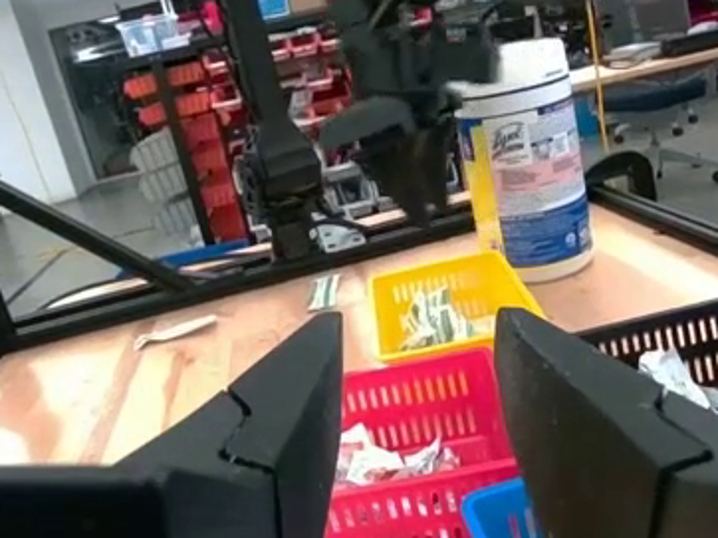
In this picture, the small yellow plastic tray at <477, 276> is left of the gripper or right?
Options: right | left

right

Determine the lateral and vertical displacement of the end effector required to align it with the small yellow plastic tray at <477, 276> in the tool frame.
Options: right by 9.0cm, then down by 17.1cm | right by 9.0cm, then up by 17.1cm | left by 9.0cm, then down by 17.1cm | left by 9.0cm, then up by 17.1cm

right by 9.0cm, then down by 17.1cm

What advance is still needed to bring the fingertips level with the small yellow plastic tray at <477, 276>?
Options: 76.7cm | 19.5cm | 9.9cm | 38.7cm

38.7cm

